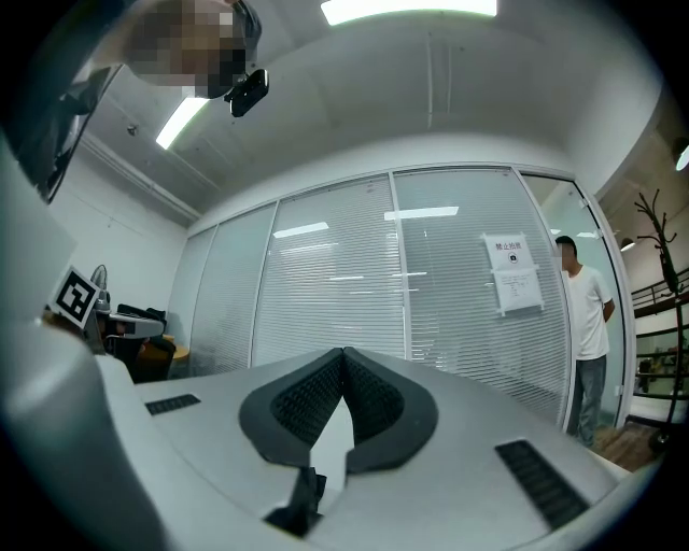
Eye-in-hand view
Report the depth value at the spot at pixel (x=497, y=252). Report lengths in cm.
68.1 cm.
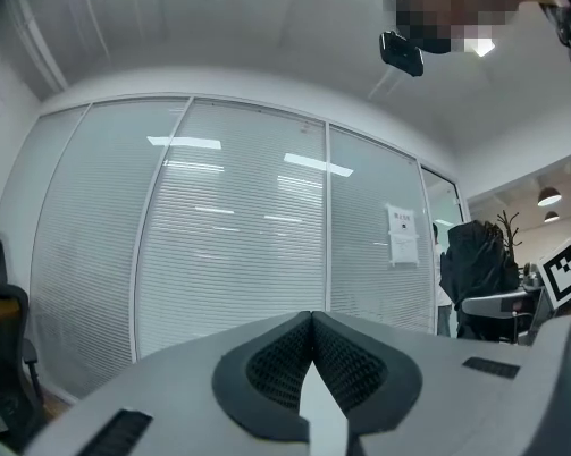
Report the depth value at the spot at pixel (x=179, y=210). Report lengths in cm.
82.7 cm.
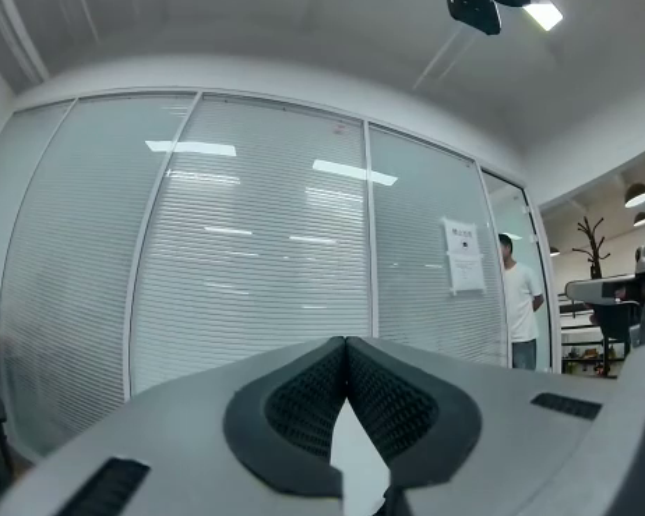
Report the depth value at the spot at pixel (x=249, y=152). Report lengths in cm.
91.0 cm.
